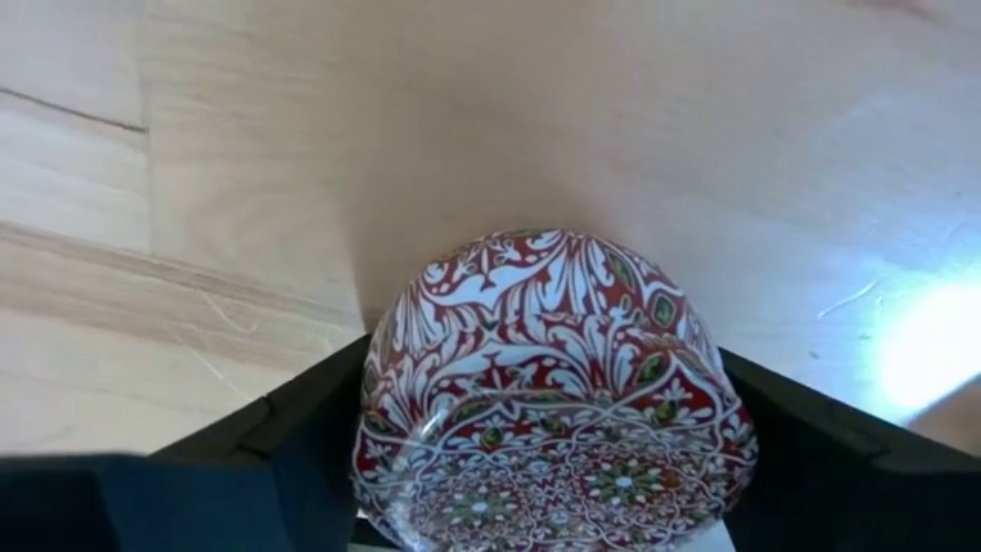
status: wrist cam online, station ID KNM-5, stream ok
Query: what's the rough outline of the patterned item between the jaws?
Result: rounded, roughly circular
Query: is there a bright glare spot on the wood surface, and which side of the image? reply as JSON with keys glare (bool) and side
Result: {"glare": true, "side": "right"}
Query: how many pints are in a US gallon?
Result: There are 8 US pints in a US gallon.
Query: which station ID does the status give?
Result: KNM-5
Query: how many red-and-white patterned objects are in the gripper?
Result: There is one patterned object in the gripper.
